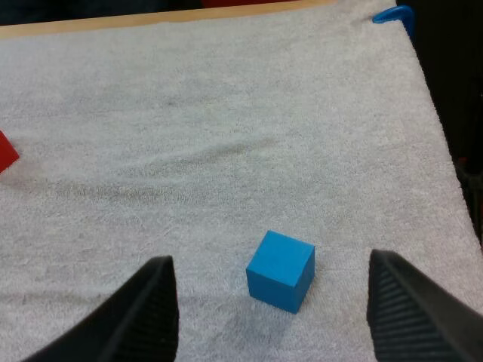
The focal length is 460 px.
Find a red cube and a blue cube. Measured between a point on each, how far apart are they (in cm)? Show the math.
Red cube: at (6, 153), depth ≈ 48.4 cm
Blue cube: at (281, 270), depth ≈ 32.9 cm
Difference in the image plane ≈ 29.2 cm
Depth difference = 48.4 - 32.9 = 15.5 cm
Distance = sqrt(difference in the image plane^2 + depth difference^2) = sqrt(29.2^2 + 15.5^2) = 33.1 cm
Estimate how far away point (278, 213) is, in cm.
41.3
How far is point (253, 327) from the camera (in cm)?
34.2
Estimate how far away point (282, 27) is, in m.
0.627
